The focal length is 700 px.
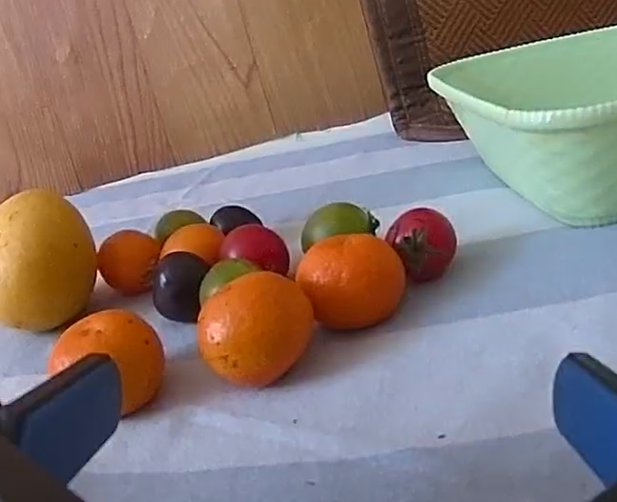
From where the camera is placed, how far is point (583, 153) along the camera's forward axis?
25.2cm

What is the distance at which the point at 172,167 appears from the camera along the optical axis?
1.911ft

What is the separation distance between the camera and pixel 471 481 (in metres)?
0.173

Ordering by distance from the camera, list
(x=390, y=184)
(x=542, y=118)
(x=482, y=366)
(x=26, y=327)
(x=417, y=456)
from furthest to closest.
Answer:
(x=390, y=184) → (x=26, y=327) → (x=542, y=118) → (x=482, y=366) → (x=417, y=456)

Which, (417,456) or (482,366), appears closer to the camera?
(417,456)

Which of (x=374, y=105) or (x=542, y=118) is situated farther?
(x=374, y=105)

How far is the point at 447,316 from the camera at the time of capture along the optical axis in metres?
0.248

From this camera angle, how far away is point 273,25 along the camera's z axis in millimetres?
523

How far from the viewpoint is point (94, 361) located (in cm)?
12.9

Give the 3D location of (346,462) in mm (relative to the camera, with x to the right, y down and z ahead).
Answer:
(10, 59, 193)

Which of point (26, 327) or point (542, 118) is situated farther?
point (26, 327)

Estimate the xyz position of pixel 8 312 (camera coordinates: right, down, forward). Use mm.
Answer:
(-134, 29, 299)

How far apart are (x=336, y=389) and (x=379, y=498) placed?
0.053 m

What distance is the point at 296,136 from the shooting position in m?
0.558

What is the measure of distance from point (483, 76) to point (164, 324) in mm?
231

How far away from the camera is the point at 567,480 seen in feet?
0.536

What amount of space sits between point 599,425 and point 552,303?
0.432ft

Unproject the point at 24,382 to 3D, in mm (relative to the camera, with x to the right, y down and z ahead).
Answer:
(-118, 56, 278)

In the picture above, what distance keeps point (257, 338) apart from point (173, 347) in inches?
2.59

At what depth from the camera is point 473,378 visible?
0.695 feet

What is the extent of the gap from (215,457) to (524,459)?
0.297ft

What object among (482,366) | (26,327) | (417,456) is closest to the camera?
(417,456)

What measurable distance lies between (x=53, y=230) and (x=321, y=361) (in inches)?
5.40
